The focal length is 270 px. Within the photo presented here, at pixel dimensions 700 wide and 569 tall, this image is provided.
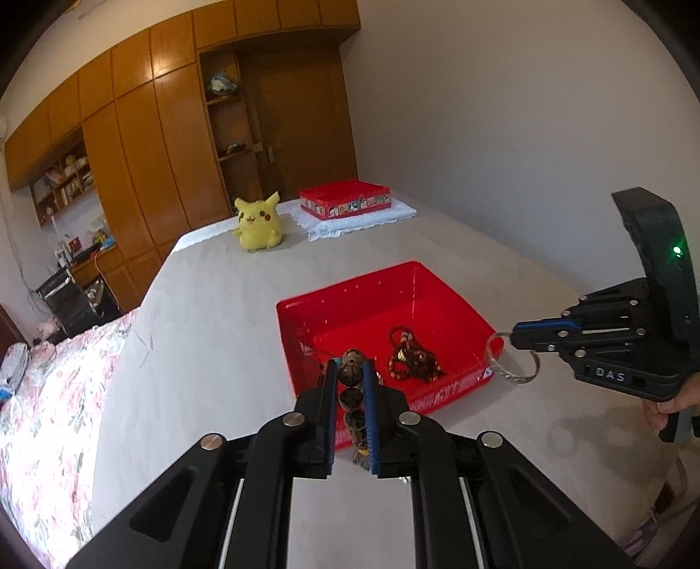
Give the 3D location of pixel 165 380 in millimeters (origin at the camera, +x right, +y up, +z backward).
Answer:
(-329, -146, -379)

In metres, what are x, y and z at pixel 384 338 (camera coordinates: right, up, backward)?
(0.054, -0.064, -0.414)

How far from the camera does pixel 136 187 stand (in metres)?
1.50

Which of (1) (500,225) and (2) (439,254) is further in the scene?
(1) (500,225)

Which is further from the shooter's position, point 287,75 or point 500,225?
point 287,75

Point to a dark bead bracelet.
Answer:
(352, 396)

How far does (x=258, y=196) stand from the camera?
88.24 inches

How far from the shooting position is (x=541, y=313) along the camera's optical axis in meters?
0.40

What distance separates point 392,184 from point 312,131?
1.06m

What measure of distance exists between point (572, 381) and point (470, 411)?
0.578 ft

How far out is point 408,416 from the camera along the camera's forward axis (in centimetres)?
7.3

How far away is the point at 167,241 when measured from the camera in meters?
1.85

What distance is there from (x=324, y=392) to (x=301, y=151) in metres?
2.83

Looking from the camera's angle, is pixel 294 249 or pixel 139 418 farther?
pixel 294 249

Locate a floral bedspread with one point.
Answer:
(40, 416)

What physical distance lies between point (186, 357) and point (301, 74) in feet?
9.11

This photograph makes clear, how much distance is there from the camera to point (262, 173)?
2393mm

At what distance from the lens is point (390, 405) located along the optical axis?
82 millimetres

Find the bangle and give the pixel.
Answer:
(510, 374)

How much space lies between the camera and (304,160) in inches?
97.88
